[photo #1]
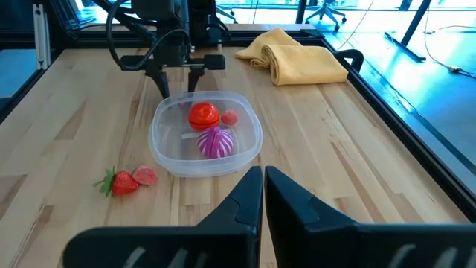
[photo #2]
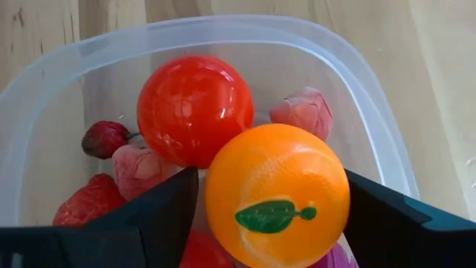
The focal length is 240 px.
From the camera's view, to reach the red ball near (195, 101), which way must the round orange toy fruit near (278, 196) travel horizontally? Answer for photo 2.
left
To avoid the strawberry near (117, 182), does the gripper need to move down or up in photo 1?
up
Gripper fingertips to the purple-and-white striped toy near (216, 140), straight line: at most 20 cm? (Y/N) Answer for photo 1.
N.
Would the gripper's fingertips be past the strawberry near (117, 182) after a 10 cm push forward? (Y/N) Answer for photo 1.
N.
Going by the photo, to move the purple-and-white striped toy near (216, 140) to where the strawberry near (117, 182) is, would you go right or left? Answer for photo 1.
left
